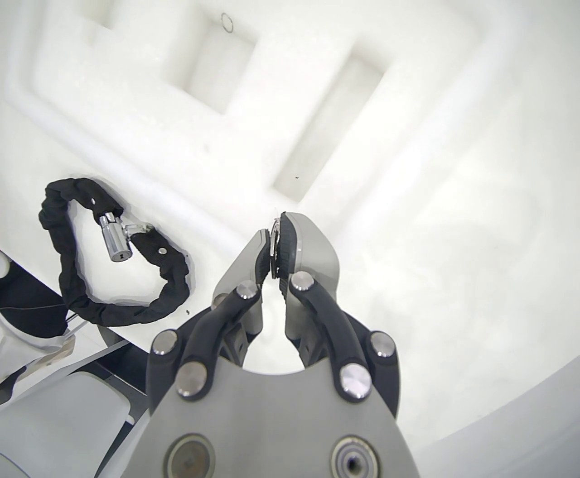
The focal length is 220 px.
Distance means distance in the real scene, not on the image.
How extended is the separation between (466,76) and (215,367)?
173 millimetres

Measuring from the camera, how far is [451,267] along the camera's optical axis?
0.575 ft

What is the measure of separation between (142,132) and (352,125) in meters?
0.14

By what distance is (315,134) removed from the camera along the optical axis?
13.3 cm

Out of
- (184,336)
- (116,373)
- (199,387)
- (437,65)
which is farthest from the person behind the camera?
(116,373)

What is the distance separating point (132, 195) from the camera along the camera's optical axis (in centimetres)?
21.7

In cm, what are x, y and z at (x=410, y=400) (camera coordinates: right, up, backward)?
(15.3, -20.3, -23.8)

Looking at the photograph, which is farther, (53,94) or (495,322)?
(495,322)

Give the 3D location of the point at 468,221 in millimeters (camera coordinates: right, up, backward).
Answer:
(145, 6, -160)

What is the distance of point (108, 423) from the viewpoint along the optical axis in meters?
0.35

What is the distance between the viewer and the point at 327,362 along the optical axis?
62mm

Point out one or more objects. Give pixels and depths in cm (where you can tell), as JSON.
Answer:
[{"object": "small thin wire ring", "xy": [227, 22]}, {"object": "short chrome lock cylinder", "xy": [113, 242], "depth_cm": 19.5}, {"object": "small flat metal key", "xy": [273, 252], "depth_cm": 11.9}]

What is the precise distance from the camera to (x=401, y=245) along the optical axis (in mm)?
178

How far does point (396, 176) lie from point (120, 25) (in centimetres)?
20.8

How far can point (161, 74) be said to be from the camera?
13.8 cm

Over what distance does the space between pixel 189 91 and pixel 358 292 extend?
0.21 m

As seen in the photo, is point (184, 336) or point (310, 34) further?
point (310, 34)

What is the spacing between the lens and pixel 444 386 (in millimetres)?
222
